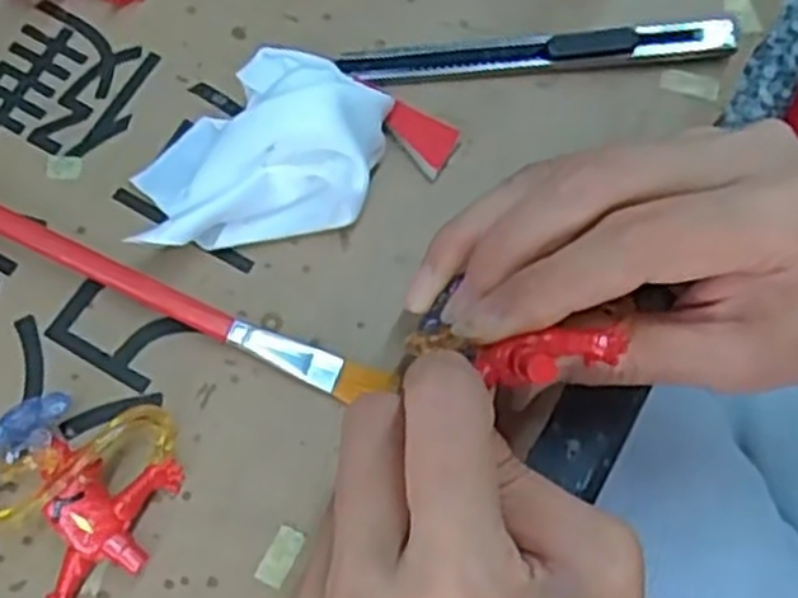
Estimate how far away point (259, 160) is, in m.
0.258
